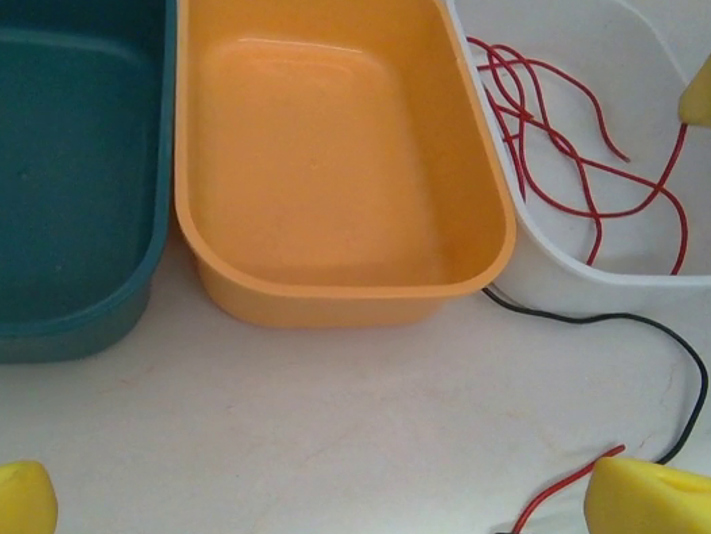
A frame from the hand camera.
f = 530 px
Q1. what's the side-to-side gap from the fingers to the orange bin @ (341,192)
Tell me briefly.
A1. 1.6 cm to the right, roughly.

Q2. By how much should the gripper move forward to bring its tips level with the orange bin? Tell me briefly.
A2. 25.3 cm in the pointing direction.

